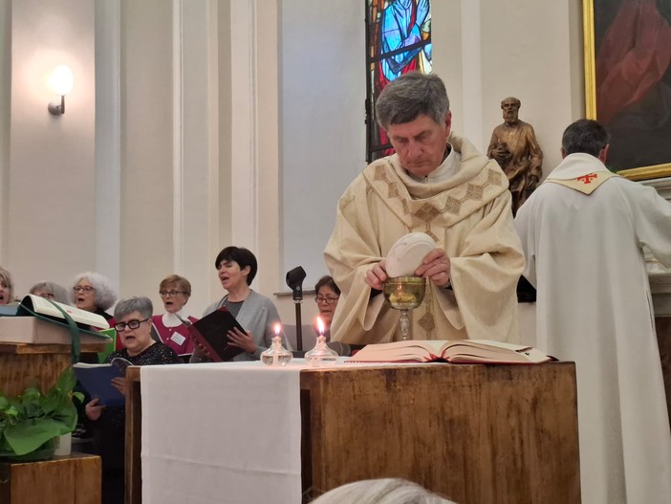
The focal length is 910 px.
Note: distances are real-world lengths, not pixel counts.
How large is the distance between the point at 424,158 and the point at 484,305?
555 mm

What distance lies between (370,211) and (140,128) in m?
6.74

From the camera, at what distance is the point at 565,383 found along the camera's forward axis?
2.48 metres

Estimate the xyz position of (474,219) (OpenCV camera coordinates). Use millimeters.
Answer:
(483, -113, 3145)

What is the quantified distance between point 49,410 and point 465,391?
62.3 inches

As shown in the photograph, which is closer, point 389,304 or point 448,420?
point 448,420

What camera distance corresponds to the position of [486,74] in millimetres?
6656

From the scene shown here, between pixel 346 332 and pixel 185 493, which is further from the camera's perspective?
pixel 346 332

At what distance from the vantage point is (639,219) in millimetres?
4633

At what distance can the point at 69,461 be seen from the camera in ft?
10.2

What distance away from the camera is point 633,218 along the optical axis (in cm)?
466

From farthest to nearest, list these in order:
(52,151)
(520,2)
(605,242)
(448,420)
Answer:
(52,151) → (520,2) → (605,242) → (448,420)

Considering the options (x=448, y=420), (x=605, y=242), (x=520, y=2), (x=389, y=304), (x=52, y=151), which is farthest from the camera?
(x=52, y=151)

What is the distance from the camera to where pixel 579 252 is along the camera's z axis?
477 cm

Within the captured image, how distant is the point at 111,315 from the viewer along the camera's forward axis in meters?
7.60

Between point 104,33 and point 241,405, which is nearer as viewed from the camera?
point 241,405

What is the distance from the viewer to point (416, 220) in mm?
3178

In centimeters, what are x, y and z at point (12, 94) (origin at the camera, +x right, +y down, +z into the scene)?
(-300, -147, 844)

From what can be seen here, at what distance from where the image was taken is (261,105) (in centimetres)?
931

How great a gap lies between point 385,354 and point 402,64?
693 centimetres

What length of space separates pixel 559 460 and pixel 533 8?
4.58m

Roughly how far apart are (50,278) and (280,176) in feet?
7.97

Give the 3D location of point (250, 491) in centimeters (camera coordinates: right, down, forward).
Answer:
(-20, 58, 219)
